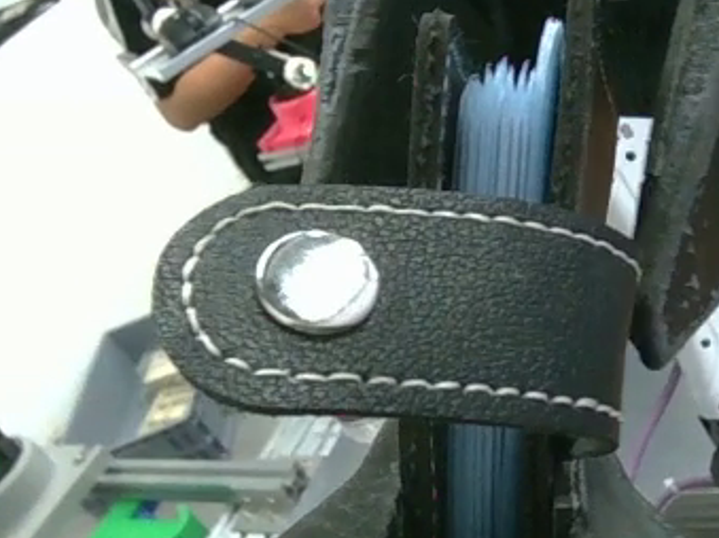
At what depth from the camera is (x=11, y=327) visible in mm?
2691

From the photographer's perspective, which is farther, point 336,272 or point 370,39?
point 370,39

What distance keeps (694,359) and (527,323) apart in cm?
45.5

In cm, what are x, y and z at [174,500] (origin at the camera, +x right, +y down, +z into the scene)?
(-17.9, 23.4, 96.8)

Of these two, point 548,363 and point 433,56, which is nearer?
point 548,363

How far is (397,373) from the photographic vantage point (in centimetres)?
9.6

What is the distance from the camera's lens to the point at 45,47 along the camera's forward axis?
9.599 feet

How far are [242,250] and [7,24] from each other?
3.026 metres

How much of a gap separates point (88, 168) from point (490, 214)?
2986 millimetres

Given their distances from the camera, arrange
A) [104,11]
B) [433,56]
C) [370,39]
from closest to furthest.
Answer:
[433,56], [370,39], [104,11]

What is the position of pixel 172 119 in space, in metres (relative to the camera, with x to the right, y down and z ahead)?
(-0.308, -0.255, 1.691)

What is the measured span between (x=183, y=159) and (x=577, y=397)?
3246 millimetres

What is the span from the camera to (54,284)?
2.817 meters

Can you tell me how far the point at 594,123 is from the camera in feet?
0.381

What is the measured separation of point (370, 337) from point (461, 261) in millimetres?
12

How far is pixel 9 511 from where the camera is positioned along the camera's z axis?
0.988m

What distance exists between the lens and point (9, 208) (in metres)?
2.743

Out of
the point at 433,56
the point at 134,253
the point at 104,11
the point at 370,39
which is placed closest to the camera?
the point at 433,56

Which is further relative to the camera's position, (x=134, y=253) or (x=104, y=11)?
(x=134, y=253)

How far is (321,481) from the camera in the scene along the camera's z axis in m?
0.863

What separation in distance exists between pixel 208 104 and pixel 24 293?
132.7 cm

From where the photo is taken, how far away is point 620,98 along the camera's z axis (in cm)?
18.7

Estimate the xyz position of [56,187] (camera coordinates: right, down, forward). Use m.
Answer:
(-0.840, -0.228, 2.864)
